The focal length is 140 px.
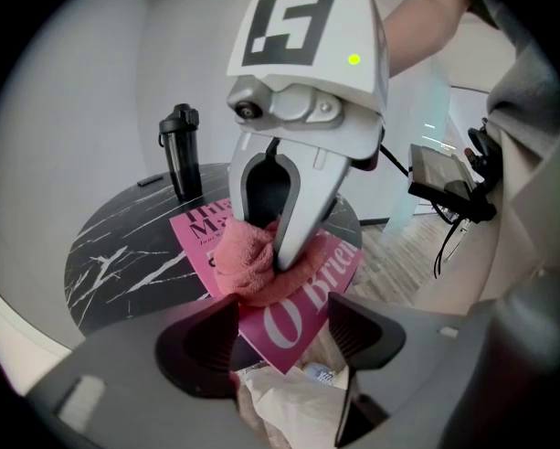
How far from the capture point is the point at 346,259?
0.508 feet

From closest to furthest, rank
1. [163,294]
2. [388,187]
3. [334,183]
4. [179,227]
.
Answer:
[334,183], [163,294], [179,227], [388,187]

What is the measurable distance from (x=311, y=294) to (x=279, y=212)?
91 mm

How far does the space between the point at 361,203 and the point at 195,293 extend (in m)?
1.501

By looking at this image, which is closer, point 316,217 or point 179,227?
point 316,217

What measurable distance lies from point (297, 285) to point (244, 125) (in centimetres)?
15.7

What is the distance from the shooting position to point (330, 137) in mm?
85

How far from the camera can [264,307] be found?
0.340ft

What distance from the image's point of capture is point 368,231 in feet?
4.611

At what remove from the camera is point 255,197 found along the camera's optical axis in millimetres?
135

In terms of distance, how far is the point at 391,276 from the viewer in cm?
89.8

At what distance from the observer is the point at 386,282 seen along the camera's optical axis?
85.9 cm

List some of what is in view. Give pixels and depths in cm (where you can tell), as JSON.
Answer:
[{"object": "black bottle", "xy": [180, 154], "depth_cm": 25.2}, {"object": "bunched cloth", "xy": [248, 263], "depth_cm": 10.9}, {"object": "bag", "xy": [292, 397]}]

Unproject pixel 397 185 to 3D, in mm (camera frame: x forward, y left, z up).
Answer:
(1212, -1299, 446)

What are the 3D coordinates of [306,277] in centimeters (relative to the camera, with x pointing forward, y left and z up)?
(12.5, -2.5, -5.1)

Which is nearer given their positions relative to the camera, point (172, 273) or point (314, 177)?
point (314, 177)

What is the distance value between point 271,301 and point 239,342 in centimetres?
5.3

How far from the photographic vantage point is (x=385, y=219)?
1490 mm
